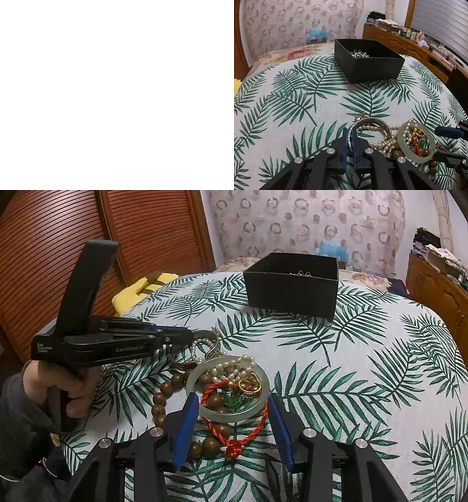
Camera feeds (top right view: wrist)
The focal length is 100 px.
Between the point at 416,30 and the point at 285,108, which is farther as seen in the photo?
the point at 416,30

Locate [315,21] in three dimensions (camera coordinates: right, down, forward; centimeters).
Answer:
(-64.9, -138.6, 150.4)

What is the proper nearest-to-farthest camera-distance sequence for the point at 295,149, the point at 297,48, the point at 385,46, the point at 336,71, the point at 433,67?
the point at 295,149 → the point at 336,71 → the point at 385,46 → the point at 433,67 → the point at 297,48

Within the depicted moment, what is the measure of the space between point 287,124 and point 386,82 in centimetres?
20.9

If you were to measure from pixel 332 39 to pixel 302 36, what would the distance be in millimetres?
605

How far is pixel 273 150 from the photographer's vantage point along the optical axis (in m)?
0.095

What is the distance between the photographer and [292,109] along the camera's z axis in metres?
0.147

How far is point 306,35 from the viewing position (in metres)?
1.602

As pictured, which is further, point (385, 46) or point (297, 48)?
point (297, 48)

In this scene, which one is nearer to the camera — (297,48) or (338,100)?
(338,100)

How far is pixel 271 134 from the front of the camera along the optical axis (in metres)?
0.111

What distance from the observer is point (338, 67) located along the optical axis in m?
0.244

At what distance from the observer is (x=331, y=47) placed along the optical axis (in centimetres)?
112.1

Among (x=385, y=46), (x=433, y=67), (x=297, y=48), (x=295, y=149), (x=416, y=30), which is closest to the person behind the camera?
(x=295, y=149)

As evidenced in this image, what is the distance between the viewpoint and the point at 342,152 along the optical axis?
0.076 m

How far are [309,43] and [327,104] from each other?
184.7 cm

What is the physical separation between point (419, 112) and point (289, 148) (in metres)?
0.230

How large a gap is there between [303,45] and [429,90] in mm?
2085

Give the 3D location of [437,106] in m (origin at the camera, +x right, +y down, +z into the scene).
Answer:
(0.219, 0.023, 0.195)

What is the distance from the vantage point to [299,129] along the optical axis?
0.410ft

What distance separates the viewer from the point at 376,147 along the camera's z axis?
0.394 feet

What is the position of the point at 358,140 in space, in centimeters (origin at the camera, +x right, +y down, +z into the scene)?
(0.8, 4.2, 9.0)

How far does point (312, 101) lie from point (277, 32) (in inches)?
79.88
